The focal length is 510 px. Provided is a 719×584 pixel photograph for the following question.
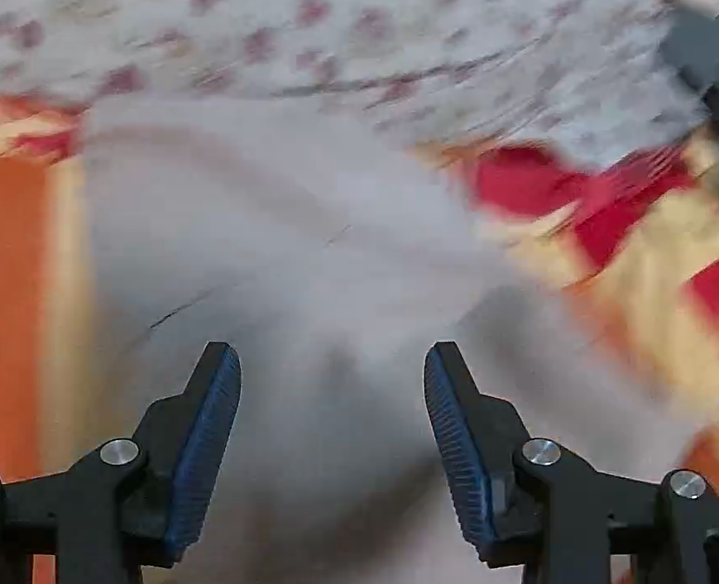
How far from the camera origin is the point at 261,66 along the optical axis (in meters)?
0.393

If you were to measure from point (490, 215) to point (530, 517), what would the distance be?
40.6 centimetres

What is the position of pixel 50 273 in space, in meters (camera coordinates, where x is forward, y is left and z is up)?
(0.240, 0.167, 0.005)

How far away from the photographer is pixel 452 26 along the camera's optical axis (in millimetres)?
467

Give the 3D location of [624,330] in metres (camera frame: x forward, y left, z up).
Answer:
(0.419, -0.240, -0.041)

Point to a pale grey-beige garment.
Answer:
[302,265]

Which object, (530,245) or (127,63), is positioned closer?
(127,63)

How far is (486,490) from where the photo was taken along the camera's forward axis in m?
0.073

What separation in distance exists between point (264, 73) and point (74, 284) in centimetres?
24.9

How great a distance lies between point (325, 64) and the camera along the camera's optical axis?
0.418 meters

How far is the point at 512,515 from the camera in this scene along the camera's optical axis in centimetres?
7.0

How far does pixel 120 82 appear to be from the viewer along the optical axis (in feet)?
1.142

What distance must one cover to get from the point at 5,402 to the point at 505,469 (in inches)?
8.48

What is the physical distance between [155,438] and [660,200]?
52.6cm

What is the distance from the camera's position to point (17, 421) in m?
0.185

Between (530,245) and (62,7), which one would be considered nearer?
(62,7)

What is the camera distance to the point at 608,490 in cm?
7.2

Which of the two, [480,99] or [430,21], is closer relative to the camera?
[430,21]
